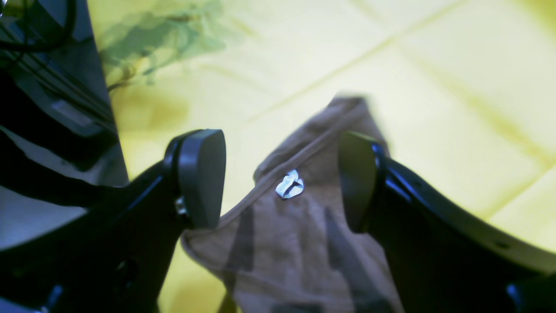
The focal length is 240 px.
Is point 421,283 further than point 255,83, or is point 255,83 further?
point 255,83

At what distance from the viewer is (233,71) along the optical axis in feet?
1.073

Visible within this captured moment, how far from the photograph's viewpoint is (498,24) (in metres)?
0.301

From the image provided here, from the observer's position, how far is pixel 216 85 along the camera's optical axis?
321mm

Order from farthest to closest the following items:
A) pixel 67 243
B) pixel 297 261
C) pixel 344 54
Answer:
pixel 344 54 > pixel 297 261 > pixel 67 243

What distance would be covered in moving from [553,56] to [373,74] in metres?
0.208

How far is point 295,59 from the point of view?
32.3 centimetres

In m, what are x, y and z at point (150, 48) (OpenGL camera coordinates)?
(-0.194, 0.165, -0.359)

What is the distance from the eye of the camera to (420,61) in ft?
0.968

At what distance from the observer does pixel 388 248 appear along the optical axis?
0.079 metres

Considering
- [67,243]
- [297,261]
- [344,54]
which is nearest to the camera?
[67,243]

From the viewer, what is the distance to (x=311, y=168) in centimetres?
25.6

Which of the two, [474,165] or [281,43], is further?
[281,43]

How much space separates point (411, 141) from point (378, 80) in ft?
0.286

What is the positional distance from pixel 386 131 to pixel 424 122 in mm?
42

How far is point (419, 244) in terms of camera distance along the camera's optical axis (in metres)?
0.066

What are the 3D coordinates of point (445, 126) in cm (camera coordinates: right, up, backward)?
(18.4, 3.4, -26.1)

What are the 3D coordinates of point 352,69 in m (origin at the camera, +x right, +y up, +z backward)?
(0.095, 0.112, -0.305)

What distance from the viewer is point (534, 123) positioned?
0.810 feet

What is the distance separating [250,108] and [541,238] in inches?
12.60

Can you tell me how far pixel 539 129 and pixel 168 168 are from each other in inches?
13.87
